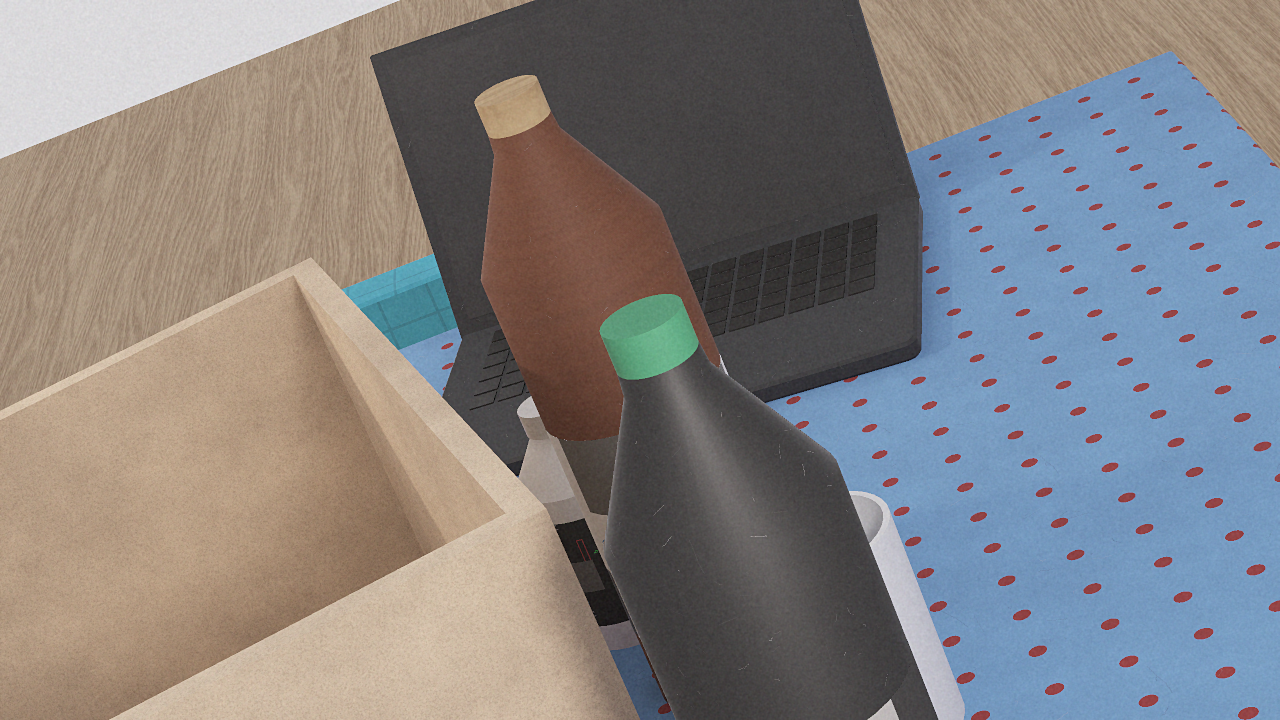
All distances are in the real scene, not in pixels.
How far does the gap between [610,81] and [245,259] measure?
2.799 metres

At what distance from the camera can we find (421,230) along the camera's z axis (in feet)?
14.121

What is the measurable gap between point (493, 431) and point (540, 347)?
1.433 ft

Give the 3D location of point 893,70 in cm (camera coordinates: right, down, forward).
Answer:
(38.2, -43.7, 415.3)

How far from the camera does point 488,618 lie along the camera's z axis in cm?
104.9

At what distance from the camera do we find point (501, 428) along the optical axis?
166.0 centimetres

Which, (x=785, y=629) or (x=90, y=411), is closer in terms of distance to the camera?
(x=785, y=629)

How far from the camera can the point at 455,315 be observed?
5.957 feet

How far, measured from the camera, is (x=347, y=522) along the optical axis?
1438mm

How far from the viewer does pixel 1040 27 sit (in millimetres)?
4083

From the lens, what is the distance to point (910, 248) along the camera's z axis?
1.672 meters

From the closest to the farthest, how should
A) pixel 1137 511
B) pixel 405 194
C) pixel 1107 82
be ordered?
1. pixel 1137 511
2. pixel 1107 82
3. pixel 405 194

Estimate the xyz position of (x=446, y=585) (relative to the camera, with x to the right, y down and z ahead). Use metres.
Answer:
(-0.073, 0.085, 1.040)

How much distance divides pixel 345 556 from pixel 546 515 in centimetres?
41.7

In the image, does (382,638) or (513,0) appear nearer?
(382,638)

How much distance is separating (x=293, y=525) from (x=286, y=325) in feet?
0.354

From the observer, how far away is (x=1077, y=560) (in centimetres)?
130.5
